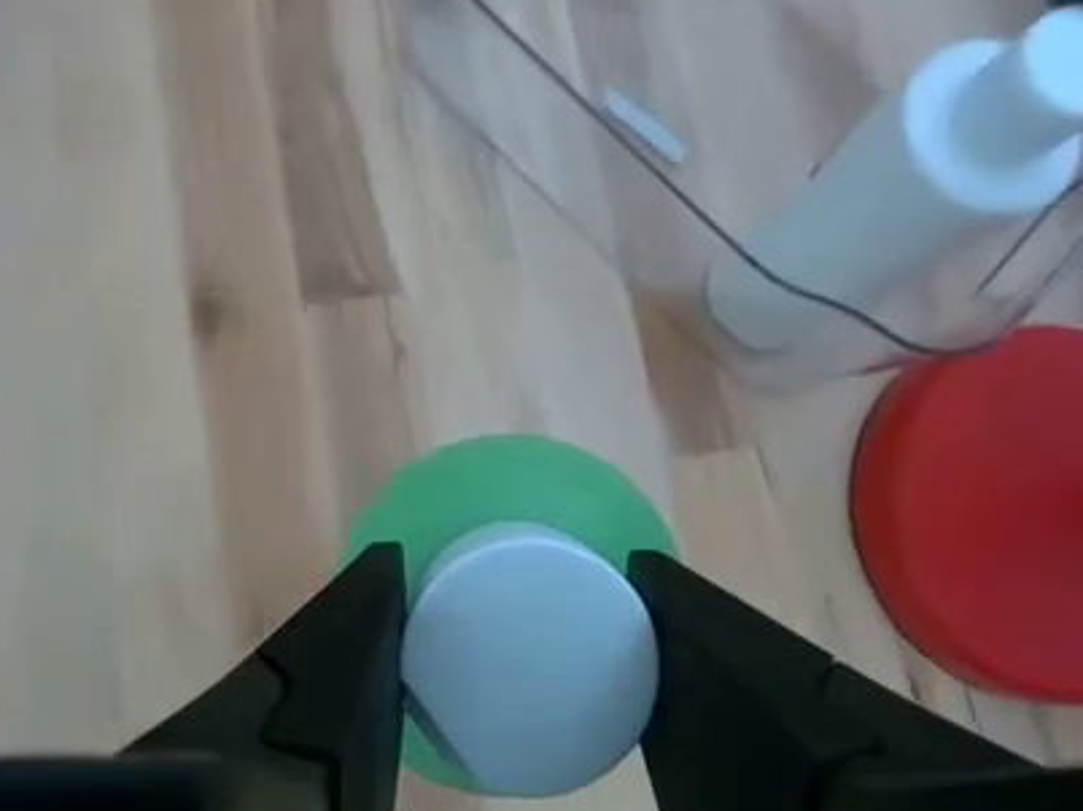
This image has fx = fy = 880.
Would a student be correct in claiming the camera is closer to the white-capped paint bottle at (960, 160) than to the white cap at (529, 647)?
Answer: No
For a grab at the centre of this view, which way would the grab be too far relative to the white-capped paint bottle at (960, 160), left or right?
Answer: Left
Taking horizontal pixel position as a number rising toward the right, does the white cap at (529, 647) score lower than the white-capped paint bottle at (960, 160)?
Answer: Yes
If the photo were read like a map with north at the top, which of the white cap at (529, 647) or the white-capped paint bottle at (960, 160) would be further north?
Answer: The white-capped paint bottle
